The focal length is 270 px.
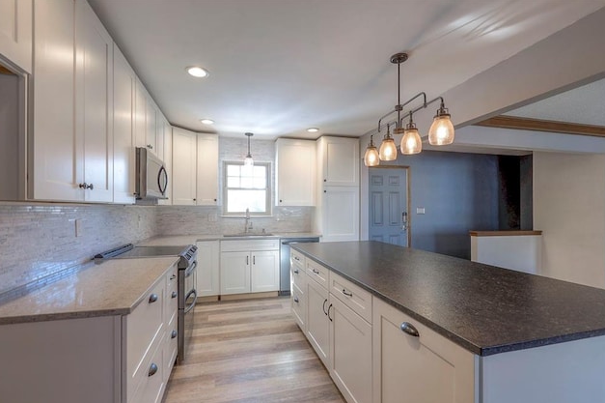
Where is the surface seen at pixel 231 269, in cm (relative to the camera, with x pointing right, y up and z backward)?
(-99, -93, -368)

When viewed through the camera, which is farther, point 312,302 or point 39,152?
point 312,302

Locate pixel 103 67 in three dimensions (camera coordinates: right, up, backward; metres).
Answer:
(-1.14, 0.77, -1.53)

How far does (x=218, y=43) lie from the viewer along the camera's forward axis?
1.72 meters

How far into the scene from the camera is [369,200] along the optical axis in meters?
4.62

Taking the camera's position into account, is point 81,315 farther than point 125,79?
No

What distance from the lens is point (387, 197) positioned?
15.7 ft

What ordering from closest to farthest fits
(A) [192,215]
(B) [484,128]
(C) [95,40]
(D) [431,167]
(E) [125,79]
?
(C) [95,40], (E) [125,79], (B) [484,128], (A) [192,215], (D) [431,167]

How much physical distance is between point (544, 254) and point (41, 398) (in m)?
5.82

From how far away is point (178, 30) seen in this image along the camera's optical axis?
1592 mm

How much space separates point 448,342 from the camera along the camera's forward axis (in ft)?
3.04

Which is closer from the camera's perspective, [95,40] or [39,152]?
[39,152]

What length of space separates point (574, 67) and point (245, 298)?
3.89 metres

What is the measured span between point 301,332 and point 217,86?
2501mm

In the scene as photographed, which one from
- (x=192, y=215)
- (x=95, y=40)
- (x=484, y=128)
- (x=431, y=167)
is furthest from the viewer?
(x=431, y=167)

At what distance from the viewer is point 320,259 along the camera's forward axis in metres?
2.09

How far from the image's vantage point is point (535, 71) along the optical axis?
5.54 feet

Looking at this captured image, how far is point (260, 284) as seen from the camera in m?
3.79

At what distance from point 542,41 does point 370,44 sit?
1024 mm

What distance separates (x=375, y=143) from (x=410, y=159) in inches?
64.5

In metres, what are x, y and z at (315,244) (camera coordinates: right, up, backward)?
(0.13, -0.45, -2.86)

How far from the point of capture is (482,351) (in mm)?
803

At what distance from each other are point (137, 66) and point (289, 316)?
286 centimetres
